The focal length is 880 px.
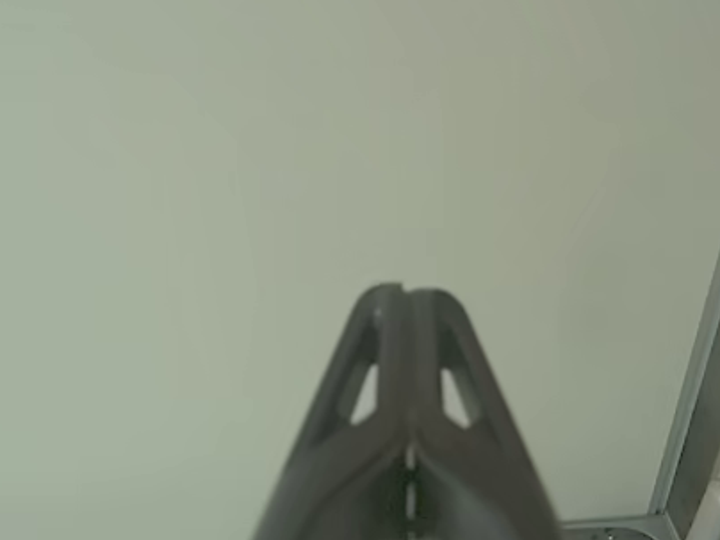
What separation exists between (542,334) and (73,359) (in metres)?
0.45

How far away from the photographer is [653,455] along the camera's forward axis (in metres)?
0.97

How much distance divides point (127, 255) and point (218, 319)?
10.5 centimetres

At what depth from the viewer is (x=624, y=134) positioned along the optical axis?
2.443ft

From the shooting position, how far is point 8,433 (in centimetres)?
87.1

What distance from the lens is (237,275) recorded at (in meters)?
0.80

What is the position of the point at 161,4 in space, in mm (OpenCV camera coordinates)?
(-150, -202, 660)

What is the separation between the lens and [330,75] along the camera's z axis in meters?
0.70

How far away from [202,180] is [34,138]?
0.451 feet

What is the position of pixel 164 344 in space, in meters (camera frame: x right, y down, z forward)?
(-0.183, 0.070, 0.832)

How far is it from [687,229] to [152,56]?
0.50m

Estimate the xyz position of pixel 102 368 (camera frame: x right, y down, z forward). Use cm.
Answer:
(-24.4, 9.3, 84.0)

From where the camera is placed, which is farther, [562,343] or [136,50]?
[562,343]

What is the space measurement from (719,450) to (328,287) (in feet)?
1.67

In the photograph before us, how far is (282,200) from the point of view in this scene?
76.0 centimetres

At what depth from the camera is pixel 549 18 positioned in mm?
684

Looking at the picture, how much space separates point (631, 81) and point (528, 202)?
136mm

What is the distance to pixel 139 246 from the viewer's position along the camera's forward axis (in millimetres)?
772

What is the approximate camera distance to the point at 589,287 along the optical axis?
83.3 cm
